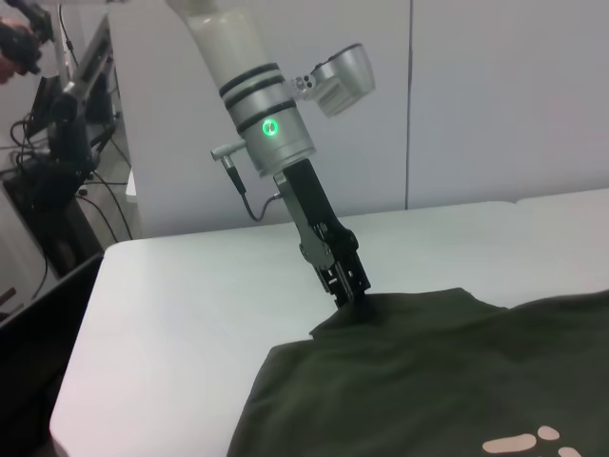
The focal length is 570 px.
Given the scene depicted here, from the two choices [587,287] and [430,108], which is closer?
[587,287]

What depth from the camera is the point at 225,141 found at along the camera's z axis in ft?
2.627

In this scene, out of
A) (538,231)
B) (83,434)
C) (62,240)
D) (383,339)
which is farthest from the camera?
(62,240)

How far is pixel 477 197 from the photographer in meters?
0.903

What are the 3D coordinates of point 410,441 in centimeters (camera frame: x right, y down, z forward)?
(7.0, 14.7, 40.4)

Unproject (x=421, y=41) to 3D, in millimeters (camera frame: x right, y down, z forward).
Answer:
(153, -260, 798)

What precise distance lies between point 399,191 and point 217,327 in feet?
1.353

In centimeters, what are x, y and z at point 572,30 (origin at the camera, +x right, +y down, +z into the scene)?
(37.8, -28.8, 83.8)

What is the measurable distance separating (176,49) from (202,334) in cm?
38.9

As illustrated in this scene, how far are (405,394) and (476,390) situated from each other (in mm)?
55

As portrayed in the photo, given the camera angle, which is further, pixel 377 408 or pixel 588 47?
pixel 588 47

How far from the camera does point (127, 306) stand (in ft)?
2.030

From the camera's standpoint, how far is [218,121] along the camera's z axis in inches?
31.04

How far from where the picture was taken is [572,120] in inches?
35.09

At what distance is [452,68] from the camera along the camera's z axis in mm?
820

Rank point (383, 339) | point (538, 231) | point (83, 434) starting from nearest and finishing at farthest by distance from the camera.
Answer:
point (83, 434), point (383, 339), point (538, 231)

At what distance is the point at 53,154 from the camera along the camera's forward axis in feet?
5.134

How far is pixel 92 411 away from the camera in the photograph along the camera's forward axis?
1.499 ft

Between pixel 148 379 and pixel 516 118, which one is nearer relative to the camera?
pixel 148 379

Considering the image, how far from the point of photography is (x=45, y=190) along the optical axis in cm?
163.0

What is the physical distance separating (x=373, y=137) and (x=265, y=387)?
18.57 inches

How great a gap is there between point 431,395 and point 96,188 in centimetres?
206.7

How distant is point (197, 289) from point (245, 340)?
0.418 feet
